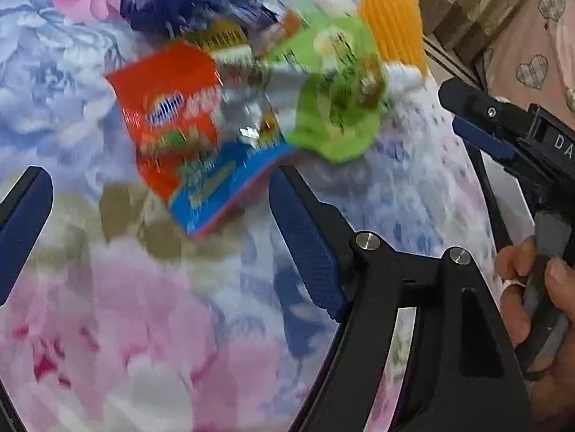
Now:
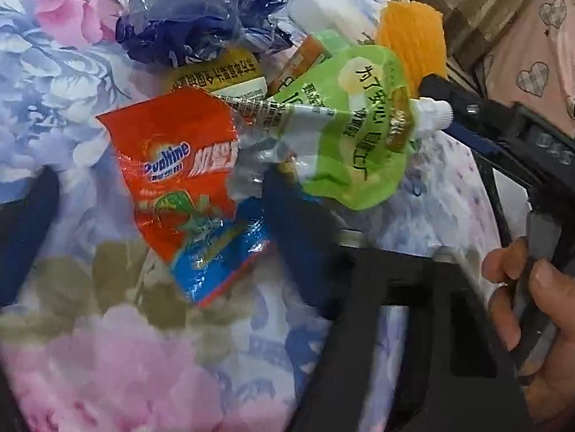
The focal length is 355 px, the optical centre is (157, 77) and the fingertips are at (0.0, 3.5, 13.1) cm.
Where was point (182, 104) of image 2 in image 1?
[175, 61]
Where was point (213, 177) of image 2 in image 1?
[203, 118]
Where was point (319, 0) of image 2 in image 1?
out of view
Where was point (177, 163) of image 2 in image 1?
[172, 111]
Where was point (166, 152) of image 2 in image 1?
[163, 103]
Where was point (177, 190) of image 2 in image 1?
[171, 129]
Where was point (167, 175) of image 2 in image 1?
[164, 122]
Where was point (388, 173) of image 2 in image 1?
[363, 130]
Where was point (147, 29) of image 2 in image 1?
[147, 4]
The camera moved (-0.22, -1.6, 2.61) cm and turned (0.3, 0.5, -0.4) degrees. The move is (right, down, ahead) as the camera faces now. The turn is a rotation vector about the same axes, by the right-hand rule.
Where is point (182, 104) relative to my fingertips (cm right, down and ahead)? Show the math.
Same point in image 1: (175, 61)
Lens distortion: small
Corrected for the turn = (175, 61) rotated by (-0.3, -0.5, 0.4) degrees = (172, 63)
Disparity in y = 63 − 104 = -41 px
Pixels from centre = 63 − 77 = -14 px
Depth = (focal length × move down − pixels from centre × move ahead) / disparity = (355 × (-1.6) − (-14) × 2.61) / (-41) = (-568 − (-36.54)) / (-41) = -531.46 / (-41) = 13.0 cm
Right of the camera = (x − centre x) × depth / focal length = (182 − 157) × 13.0 / 355 = 0.9 cm
Down from the camera = (y − centre y) × depth / focal length = (104 − 77) × 13.0 / 355 = 1.0 cm
Offset = (right, down, depth) − fingertips = (0.9, 1.0, 13.0) − (0.0, 3.5, 13.1) = (0.9, -2.5, -0.1) cm
Between the fingers? no
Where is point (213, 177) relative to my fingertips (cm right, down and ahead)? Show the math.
Same point in image 1: (203, 118)
Lens distortion: small
Corrected for the turn = (203, 118) rotated by (-0.3, -0.5, 0.4) degrees = (200, 120)
Disparity in y = 120 − 177 = -57 px
Pixels from centre = 120 − 77 = 43 px
Depth = (focal length × move down − pixels from centre × move ahead) / disparity = (355 × (-1.6) − 43 × 2.61) / (-57) = (-568 − 112.23) / (-57) = -680.23 / (-57) = 11.9 cm
Right of the camera ≈ 2.0 cm
Down from the camera ≈ 3.5 cm
Offset = (right, down, depth) − fingertips = (2.0, 3.5, 11.9) − (0.0, 3.5, 13.1) = (2.0, 0.0, -1.2) cm
Between the fingers? yes
